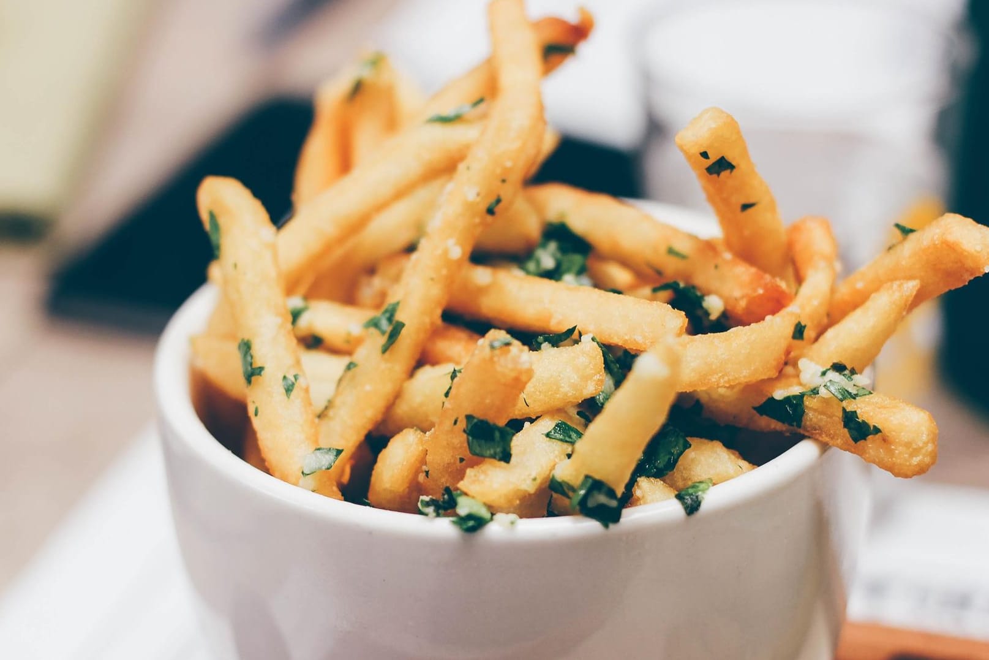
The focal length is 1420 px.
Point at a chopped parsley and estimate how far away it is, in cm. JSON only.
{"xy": [459, 508], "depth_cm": 20.7}
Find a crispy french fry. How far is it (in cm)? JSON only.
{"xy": [262, 331], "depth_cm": 23.5}
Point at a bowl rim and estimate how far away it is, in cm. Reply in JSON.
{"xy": [419, 524], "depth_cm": 20.7}
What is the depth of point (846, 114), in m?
0.341
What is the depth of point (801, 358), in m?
0.230
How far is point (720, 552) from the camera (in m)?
0.214
